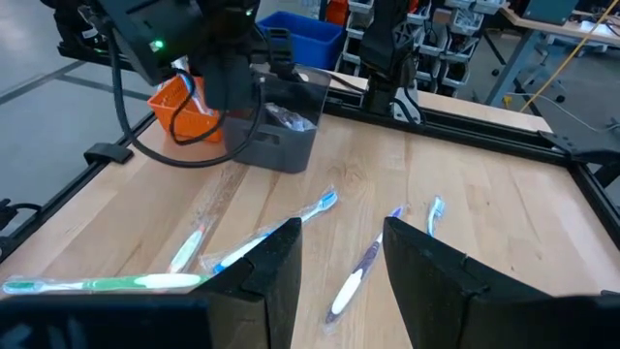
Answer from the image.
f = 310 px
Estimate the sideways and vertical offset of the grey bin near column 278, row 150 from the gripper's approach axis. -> left 0.058 m, down 0.064 m
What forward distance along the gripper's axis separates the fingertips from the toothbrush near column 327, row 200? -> 0.285 m
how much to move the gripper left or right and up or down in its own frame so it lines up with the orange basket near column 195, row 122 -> left 0.185 m, down 0.033 m
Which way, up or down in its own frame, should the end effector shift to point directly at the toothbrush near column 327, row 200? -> down
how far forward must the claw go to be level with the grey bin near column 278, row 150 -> 0.323 m
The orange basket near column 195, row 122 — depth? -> 0.464 m
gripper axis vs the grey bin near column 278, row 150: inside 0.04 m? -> no
